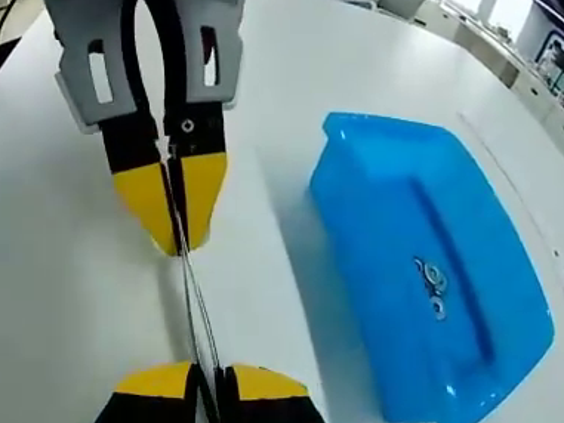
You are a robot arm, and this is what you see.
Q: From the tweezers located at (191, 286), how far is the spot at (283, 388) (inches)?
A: 2.9 inches
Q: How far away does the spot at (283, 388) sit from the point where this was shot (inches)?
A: 3.4 inches
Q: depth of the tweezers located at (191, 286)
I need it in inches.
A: 5.6 inches
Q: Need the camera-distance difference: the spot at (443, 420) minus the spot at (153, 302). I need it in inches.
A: -1.5 inches
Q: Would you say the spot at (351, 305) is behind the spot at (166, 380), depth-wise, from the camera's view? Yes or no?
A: yes
